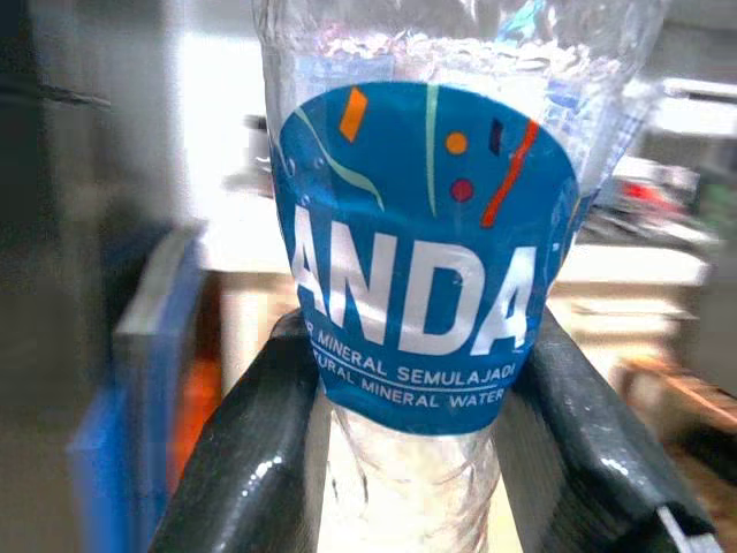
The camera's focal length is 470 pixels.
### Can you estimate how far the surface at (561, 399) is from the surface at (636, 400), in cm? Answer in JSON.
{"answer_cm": 84.8}

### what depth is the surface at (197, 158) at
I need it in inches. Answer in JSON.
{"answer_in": 39.7}

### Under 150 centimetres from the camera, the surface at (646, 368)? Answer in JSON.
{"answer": true}

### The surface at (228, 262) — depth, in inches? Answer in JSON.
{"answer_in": 21.8}

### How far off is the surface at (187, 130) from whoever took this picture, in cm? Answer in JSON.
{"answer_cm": 98.7}

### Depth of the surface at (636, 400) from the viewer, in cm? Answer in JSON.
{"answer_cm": 77.8}

